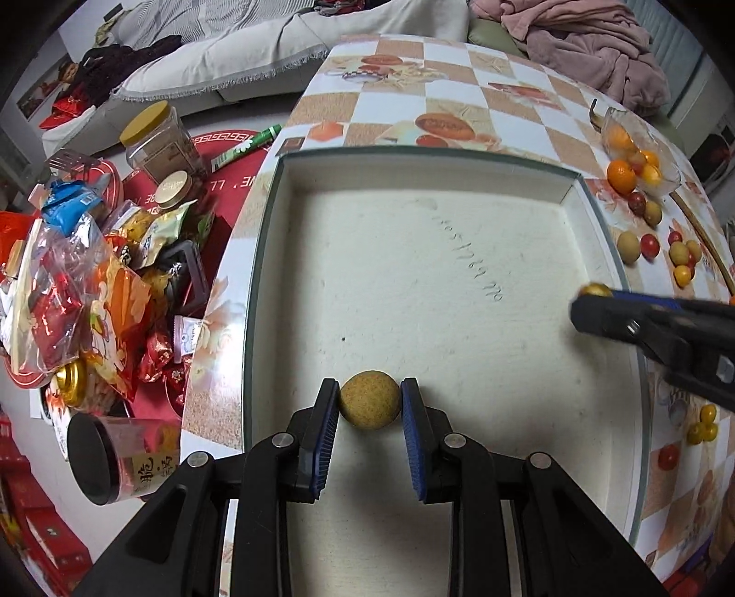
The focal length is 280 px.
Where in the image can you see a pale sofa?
[220, 60]

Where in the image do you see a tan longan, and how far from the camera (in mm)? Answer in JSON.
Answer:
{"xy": [370, 401], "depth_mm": 106}

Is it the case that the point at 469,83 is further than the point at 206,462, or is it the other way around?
the point at 469,83

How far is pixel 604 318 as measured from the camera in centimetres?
9.1

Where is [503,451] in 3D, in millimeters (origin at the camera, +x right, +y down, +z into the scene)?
(69, 71, 123)

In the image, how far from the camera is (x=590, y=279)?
0.500 ft

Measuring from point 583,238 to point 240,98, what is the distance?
4.496 ft

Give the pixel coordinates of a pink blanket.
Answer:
(584, 41)

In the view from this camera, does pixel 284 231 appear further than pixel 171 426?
No

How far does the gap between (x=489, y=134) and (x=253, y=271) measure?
0.752 feet

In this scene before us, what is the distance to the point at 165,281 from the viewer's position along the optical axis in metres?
0.293

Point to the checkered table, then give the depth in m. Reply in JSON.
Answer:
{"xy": [459, 92], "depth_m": 0.225}

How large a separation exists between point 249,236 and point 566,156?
0.294m

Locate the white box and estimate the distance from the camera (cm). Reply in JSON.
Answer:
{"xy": [426, 160], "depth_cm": 15.8}

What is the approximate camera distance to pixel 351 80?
0.234m

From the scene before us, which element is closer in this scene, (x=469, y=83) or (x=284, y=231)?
(x=284, y=231)

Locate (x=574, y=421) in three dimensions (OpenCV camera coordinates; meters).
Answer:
(0.119, 0.063, 0.125)

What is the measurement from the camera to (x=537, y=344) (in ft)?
0.459

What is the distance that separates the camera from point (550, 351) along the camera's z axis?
139mm

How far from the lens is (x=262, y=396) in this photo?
0.118 metres

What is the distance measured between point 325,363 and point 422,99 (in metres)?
0.260

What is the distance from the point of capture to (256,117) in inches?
39.66
